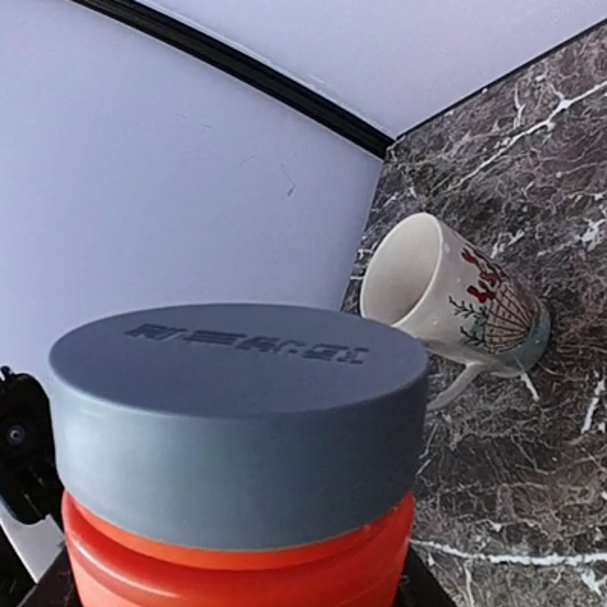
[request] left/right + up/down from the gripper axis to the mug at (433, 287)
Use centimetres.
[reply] 12.7 cm to the right / 5.6 cm down
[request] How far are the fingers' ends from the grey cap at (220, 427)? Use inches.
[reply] 2.1 in
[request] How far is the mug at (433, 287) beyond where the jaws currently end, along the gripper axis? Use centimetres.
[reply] 22.4 cm
